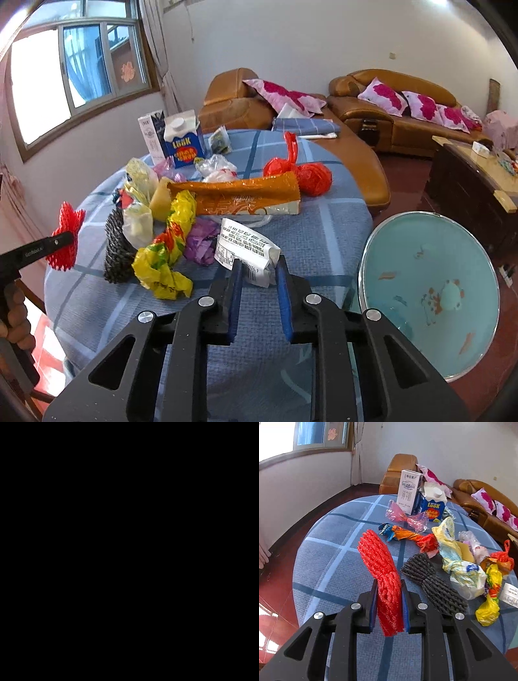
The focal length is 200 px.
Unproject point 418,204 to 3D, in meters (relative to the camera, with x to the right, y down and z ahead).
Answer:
(1.139, -0.061, 1.061)

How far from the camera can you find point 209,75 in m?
2.088

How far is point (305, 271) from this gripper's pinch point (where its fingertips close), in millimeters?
56

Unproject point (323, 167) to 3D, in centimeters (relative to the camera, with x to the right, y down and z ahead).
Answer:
(8.4, -5.6, 23.2)

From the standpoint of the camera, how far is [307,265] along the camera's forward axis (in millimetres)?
170

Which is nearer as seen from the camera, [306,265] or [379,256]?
[306,265]

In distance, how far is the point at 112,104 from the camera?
4.238ft

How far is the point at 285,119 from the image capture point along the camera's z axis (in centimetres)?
113.3

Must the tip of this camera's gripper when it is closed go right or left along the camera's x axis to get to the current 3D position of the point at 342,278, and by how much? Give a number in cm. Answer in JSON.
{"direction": "right", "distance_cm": 7.3}

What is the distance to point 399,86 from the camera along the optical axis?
5.033 feet

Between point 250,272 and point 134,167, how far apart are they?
9.19 inches

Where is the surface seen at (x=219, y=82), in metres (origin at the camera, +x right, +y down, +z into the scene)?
(-0.285, -1.006, 1.289)

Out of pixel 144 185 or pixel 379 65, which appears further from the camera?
pixel 379 65

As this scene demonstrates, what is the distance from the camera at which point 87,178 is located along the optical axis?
3.772 ft

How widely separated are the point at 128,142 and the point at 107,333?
2.014 meters

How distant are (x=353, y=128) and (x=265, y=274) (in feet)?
5.838

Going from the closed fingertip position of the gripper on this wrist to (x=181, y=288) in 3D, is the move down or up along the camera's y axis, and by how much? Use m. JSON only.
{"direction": "down", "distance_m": 0.029}

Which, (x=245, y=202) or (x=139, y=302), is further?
(x=245, y=202)

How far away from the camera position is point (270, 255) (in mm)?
114

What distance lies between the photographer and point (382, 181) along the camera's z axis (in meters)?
0.712

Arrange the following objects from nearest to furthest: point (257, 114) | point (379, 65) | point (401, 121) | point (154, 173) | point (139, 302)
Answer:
point (139, 302) < point (154, 173) < point (257, 114) < point (401, 121) < point (379, 65)

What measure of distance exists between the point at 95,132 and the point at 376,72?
2.948m

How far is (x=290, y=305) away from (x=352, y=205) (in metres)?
0.181

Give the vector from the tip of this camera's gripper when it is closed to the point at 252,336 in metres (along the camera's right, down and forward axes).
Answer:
(-0.004, 0.053, -0.002)

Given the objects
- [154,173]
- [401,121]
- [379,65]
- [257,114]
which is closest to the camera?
[154,173]

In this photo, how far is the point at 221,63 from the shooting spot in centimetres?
198.9

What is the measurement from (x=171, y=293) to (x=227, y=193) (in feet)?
0.381
